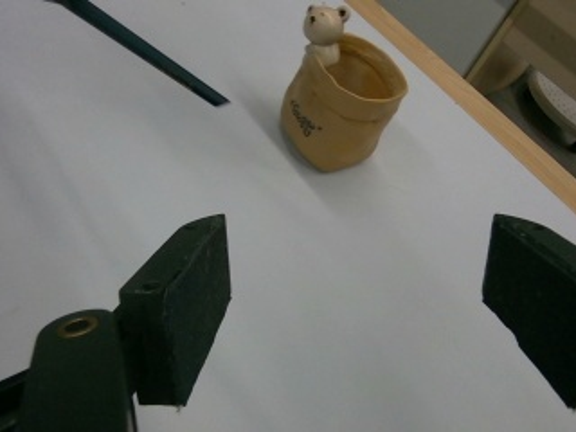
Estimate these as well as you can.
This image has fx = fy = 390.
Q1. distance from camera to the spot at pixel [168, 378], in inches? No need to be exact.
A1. 3

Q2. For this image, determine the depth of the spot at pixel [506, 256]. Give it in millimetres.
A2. 89

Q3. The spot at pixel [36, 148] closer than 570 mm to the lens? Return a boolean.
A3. True

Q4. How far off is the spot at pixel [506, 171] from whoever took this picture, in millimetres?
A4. 371

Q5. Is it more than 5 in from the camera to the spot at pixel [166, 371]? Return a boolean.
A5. False

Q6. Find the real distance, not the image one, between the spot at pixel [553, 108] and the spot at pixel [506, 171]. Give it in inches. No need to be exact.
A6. 61

